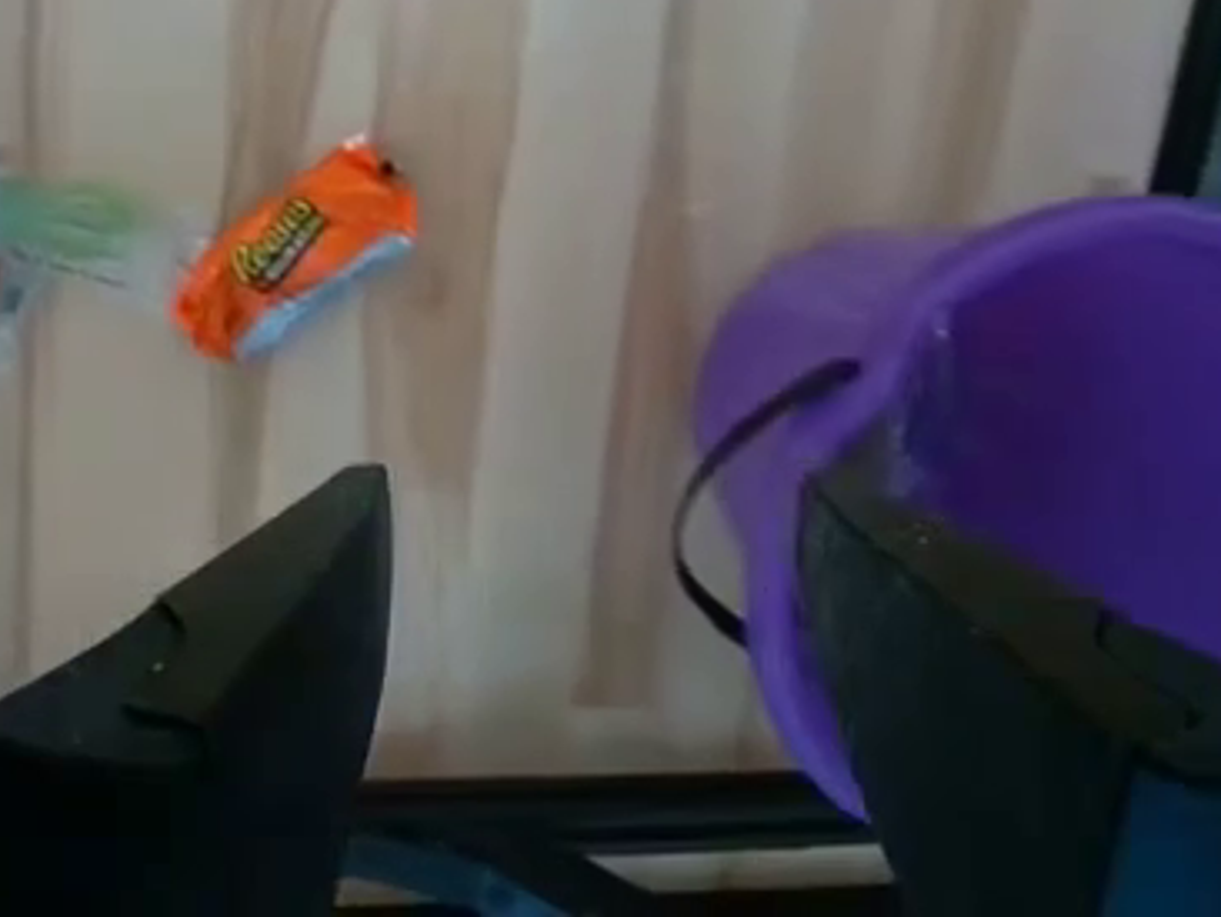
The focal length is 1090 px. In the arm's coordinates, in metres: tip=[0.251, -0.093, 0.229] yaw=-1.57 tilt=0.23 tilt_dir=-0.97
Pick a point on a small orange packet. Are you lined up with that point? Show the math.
Small orange packet: at (331, 231)
Going straight down, the gripper lands at: (395, 233)
Offset right in the image ≈ -0.018 m
Offset up in the image ≈ 0.001 m
Image right, in the arm's axes = (cos(yaw), sin(yaw)) = (cos(-1.57), sin(-1.57)) = (0.001, -1.000)
Image up, in the arm's axes = (-sin(yaw), cos(yaw)) = (1.000, 0.001)
Move = offset right · image right + offset up · image up = -0.018 · (0.001, -1.000) + 0.001 · (1.000, 0.001) = (0.001, 0.018) m
Target = tip + move = (0.251, -0.093) + (0.001, 0.018) = (0.252, -0.075) m
Distance to move = √(0.001² + 0.018²) = 0.018 m
Lined up (within 0.02 m)? 0.018 < 0.02, so yes
